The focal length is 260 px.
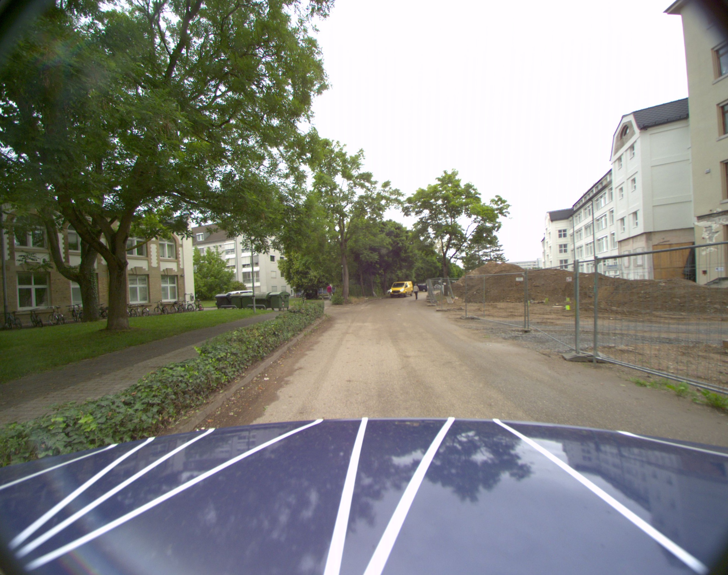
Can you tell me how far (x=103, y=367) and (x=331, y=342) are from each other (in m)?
5.30

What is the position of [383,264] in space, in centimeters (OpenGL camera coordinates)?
(227, 332, -3227)

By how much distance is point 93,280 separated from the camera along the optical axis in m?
13.4

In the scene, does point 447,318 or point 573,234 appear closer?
point 447,318

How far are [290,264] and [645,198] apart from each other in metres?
43.5

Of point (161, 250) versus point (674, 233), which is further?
point (674, 233)

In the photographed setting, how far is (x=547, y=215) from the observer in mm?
72225

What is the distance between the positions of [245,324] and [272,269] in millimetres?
41586

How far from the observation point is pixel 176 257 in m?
22.2

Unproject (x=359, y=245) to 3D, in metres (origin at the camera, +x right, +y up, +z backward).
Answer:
(-0.63, 4.53, -26.10)

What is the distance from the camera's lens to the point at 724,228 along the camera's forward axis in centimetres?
1689

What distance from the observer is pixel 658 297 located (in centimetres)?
1168

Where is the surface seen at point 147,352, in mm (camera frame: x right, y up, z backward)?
(-5869, -1662, -6875)

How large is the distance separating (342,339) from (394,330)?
2453mm

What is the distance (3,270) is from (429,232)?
98.5ft

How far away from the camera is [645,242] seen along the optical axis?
27.8 metres

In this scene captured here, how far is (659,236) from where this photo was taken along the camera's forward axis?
89.4 feet

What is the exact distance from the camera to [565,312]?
504 inches

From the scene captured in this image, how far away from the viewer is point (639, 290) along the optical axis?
12.9 metres

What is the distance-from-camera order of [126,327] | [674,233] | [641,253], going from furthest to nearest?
[641,253] → [674,233] → [126,327]

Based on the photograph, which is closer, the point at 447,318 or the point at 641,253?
the point at 447,318

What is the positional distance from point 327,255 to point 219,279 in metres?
24.4

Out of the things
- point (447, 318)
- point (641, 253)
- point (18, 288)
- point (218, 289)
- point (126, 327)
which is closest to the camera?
point (126, 327)
